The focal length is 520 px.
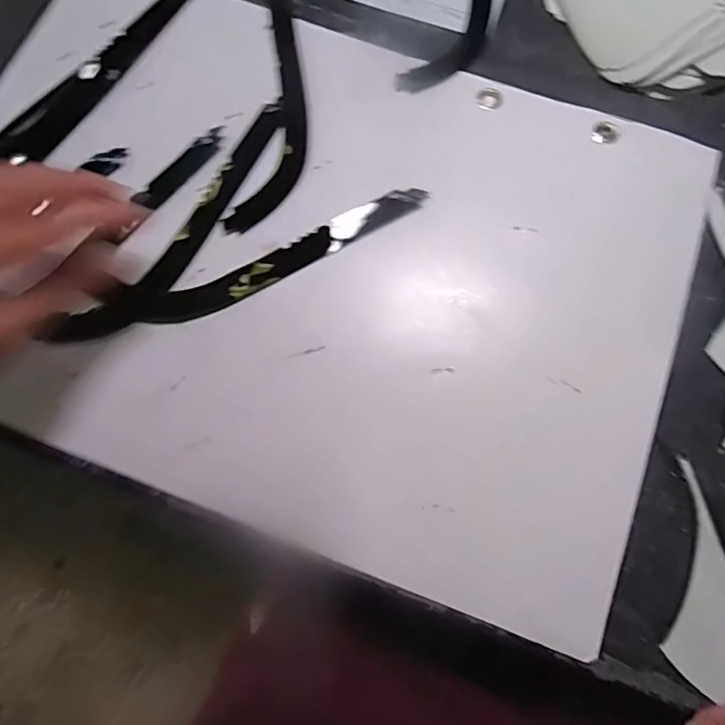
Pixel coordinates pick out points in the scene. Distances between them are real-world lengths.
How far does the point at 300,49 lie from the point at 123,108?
12.4 centimetres

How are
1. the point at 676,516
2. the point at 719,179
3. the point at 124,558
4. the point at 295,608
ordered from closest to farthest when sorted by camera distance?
the point at 676,516
the point at 719,179
the point at 295,608
the point at 124,558

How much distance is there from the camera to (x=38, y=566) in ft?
3.507

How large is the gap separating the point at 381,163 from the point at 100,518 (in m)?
0.993

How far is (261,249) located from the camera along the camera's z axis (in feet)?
1.055

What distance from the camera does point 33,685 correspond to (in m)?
1.064

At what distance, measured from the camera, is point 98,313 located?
1.091 feet

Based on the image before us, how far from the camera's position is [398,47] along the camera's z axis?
0.349 m

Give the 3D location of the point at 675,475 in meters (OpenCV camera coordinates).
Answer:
(0.173, 0.061, 0.286)

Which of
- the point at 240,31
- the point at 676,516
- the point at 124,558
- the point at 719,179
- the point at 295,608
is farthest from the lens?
the point at 124,558

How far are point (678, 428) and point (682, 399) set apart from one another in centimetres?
1.7

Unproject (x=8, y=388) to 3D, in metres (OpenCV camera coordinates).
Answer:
(-0.208, 0.013, 0.325)

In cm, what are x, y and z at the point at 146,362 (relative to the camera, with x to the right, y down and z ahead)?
(-12.5, -0.1, 31.2)

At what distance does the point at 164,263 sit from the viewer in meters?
0.325

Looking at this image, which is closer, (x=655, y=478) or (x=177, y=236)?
(x=655, y=478)

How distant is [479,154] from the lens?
1.093 feet

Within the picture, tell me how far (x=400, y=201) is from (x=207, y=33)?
18.3cm

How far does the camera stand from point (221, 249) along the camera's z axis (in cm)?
32.6

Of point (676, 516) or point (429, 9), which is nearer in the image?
point (676, 516)

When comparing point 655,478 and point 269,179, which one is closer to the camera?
point 655,478

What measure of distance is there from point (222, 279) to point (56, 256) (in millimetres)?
92

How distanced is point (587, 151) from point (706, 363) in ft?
0.505

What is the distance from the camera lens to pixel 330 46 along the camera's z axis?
1.128 feet
